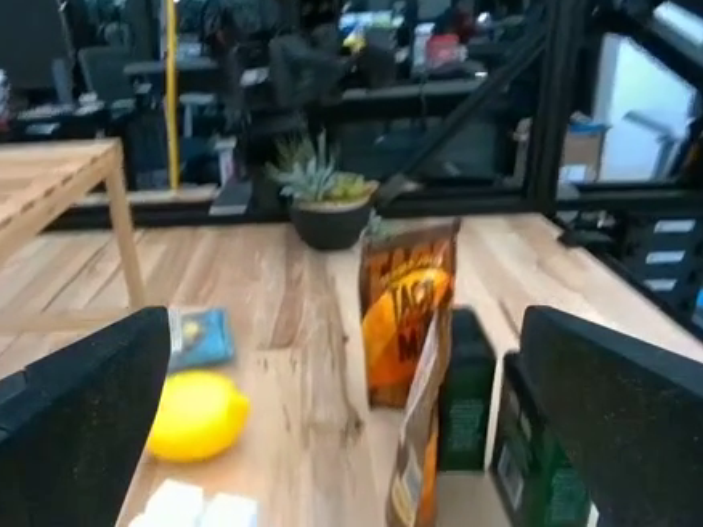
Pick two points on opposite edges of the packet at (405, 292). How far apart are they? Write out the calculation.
Actual size ≈ 12.9 cm
Edge pixels: (398, 407), (410, 231)
Size in the image = √((410 − 398)² + (407 − 231)²) = 176 px
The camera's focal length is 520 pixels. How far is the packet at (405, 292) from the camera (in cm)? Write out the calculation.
Depth = focal length × actual size / size in the image = 520 × 12.9 / 176 = 38.1 cm
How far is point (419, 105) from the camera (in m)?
1.114
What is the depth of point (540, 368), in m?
0.098
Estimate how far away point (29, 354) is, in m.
0.474
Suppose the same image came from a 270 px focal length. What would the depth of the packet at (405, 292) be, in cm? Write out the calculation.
Depth = focal length × actual size / size in the image = 270 × 12.9 / 176 = 19.8 cm
